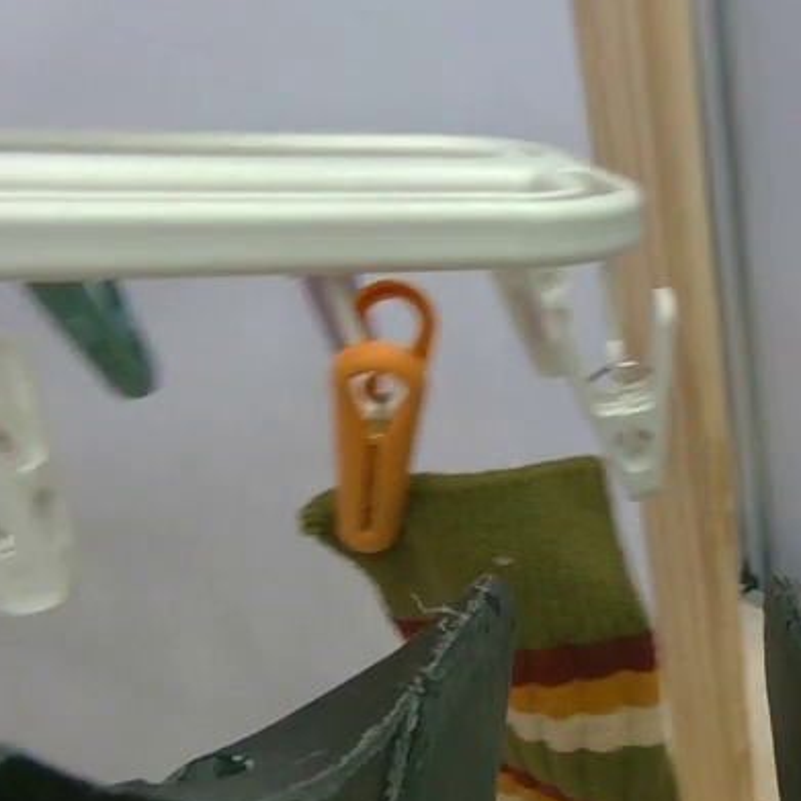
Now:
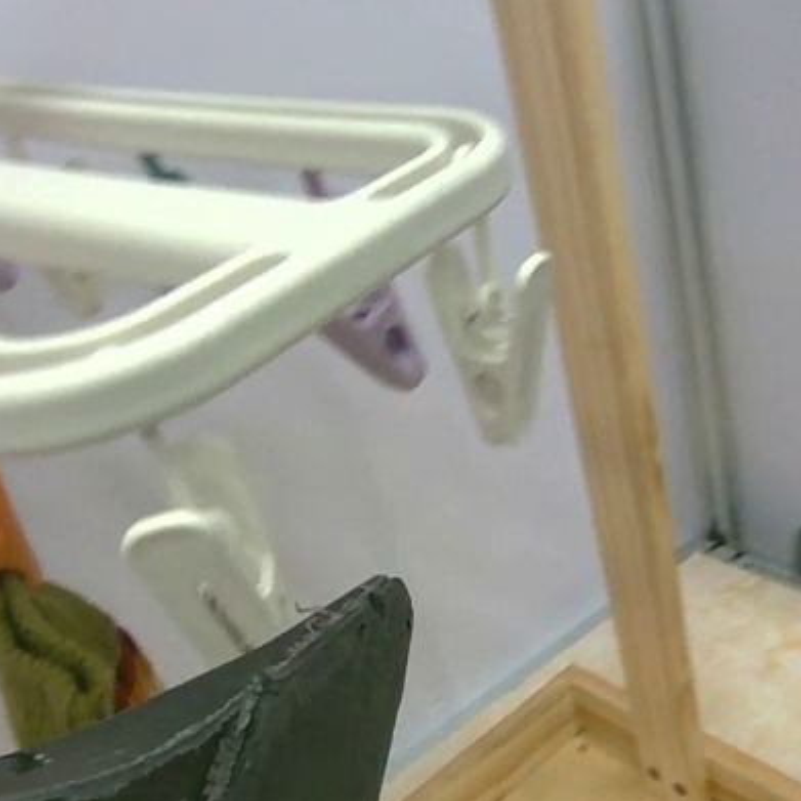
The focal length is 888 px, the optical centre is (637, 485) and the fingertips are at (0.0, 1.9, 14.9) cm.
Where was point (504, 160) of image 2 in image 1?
[635, 210]
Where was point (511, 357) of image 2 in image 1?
[651, 408]
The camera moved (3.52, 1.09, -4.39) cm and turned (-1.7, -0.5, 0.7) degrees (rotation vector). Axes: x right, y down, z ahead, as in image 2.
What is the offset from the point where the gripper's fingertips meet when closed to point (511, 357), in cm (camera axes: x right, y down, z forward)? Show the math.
In image 1: (651, 408)
Lens distortion: small
Corrected for the turn = (651, 408) rotated by (1.7, 0.5, -0.7) degrees = (658, 381)
Shift in x = 658 - 511 = 147 px
Pixels from centre = 658 - 637 = 21 px
Depth = (focal length × move right - pixels from centre × move ahead) / shift = (888 × 3.52 - 21 × (-4.39)) / 147 = (3125.76 - (-92.19)) / 147 = 3217.95 / 147 = 21.9 cm
Right of the camera = (x - centre x) × depth / focal length = (511 - 637) × 21.9 / 888 = -3.1 cm
Down from the camera = (y - centre y) × depth / focal length = (357 - 485) × 21.9 / 888 = -3.2 cm
From the fingertips = (right, down, depth) - fingertips = (-3.1, -3.2, 21.9) - (0.0, 1.9, 14.9) = (-3.1, -5.1, 7.0) cm
Would the fingertips close on that exact spot? no
